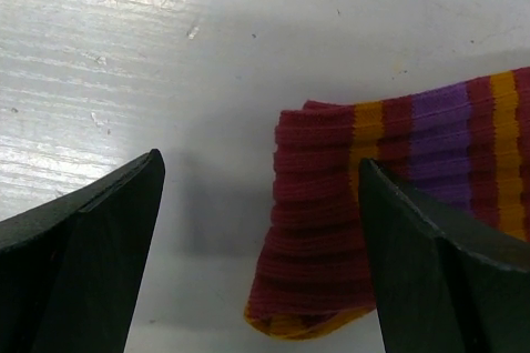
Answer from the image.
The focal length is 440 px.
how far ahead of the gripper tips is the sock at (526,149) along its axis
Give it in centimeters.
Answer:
1.2 cm
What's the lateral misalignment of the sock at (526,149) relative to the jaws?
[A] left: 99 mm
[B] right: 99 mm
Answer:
[B]
